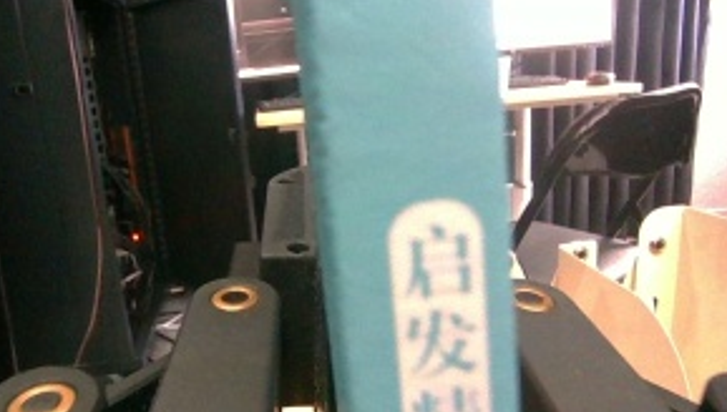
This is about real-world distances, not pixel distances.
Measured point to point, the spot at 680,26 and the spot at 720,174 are 0.65 meters apart.
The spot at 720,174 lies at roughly 2.36 meters from the camera.
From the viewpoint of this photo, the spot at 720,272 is 0.31 meters away.
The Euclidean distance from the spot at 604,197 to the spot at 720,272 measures 2.11 meters.
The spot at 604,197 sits 2.27 meters from the camera.
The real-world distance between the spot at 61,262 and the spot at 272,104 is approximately 0.74 meters.
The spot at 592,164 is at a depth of 0.96 meters.
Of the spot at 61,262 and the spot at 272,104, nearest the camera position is the spot at 61,262.
